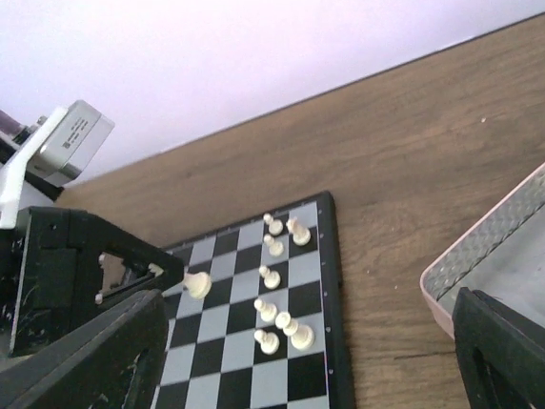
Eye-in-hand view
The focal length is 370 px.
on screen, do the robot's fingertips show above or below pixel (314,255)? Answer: Below
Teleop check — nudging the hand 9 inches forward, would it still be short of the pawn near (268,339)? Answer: No
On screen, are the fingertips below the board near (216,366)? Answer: No
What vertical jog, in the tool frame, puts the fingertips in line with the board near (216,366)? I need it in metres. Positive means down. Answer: 0.208
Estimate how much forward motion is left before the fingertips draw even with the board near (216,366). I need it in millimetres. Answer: 147
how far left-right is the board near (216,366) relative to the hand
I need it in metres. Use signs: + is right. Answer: -0.078
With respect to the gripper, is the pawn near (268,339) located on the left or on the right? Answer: left
